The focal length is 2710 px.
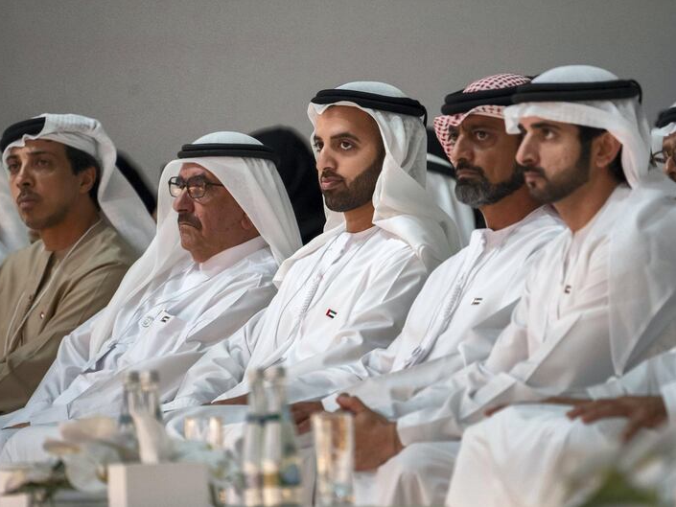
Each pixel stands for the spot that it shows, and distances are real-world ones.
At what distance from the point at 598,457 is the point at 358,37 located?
11.4 meters

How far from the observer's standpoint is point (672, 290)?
24.5 ft

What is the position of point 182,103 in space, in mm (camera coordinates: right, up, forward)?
(-960, 930, 16729)

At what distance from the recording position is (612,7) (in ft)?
45.2

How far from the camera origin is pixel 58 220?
513 inches

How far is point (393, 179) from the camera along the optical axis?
1012 cm

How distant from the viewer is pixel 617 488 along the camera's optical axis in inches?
157

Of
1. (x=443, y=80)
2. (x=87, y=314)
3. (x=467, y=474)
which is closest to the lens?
(x=467, y=474)

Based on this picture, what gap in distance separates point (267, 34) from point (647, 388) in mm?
9332

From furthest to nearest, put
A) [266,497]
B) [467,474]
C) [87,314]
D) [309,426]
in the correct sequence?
[87,314] → [309,426] → [467,474] → [266,497]

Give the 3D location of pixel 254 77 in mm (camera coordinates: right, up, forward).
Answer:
(-503, 1064, 16332)

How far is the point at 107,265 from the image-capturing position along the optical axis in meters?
12.6

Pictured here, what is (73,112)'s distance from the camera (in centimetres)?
1710

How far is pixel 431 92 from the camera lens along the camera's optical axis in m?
15.0

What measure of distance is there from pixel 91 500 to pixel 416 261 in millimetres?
3625

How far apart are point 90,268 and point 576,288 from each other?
205 inches

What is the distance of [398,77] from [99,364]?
4.09m

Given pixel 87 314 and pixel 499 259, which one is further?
pixel 87 314

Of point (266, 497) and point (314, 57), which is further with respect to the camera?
point (314, 57)

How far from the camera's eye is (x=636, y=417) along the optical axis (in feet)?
21.6

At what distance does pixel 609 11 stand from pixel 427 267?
4.19 metres

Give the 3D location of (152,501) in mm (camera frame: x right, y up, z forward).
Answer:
(-416, -558, 6087)

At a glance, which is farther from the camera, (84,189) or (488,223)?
(84,189)
